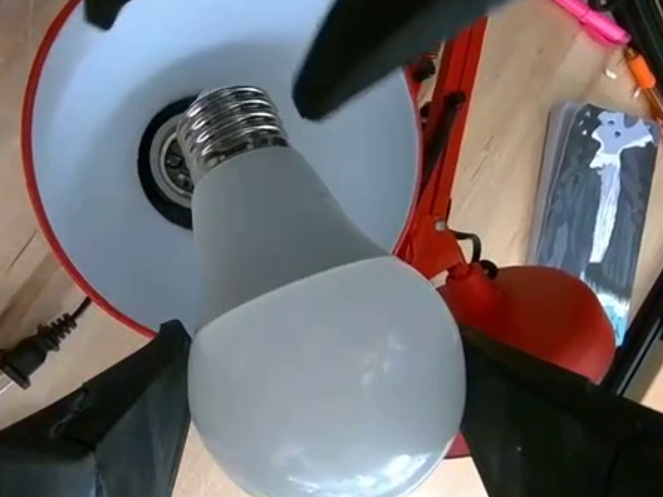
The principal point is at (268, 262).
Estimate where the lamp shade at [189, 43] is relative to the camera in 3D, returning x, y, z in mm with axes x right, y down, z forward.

(-30, -77, 167)

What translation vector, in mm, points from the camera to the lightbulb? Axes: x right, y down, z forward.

(8, 16, 82)

